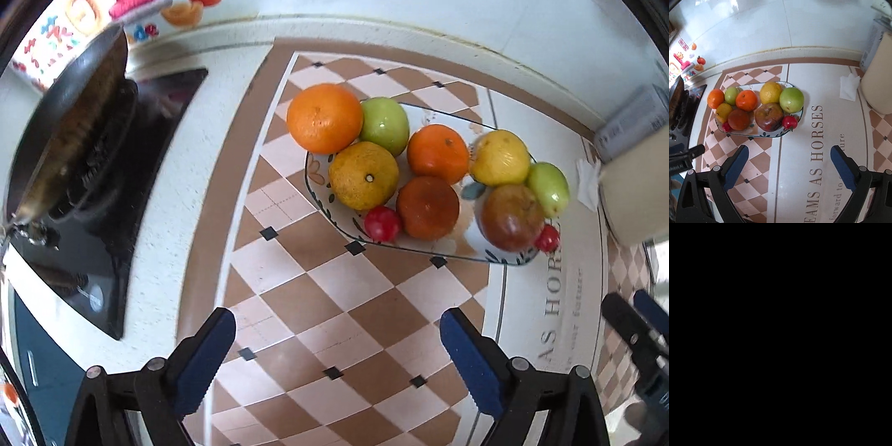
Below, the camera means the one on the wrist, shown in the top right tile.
[INFO] gripper opening for the bruised red apple at (769,117): 0.064 m.
[INFO] 3D distance between the yellow lemon at (771,92) and the white tissue at (848,87): 0.217 m.
